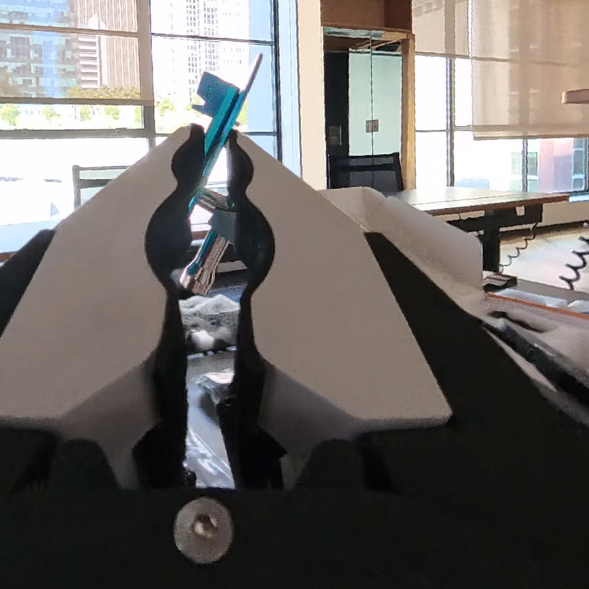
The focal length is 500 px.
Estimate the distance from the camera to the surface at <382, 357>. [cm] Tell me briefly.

It's 7.8 centimetres away.

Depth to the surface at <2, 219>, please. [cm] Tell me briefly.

Somewhere near 329.5 centimetres.

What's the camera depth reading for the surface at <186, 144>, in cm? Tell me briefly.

Around 11.5 centimetres.

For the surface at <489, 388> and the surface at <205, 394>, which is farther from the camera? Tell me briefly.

The surface at <205, 394> is the farther one.

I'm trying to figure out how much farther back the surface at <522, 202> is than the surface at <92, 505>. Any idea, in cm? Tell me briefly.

Something like 246.9 centimetres.

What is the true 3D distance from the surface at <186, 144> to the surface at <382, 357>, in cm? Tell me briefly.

The distance is about 6.9 centimetres.

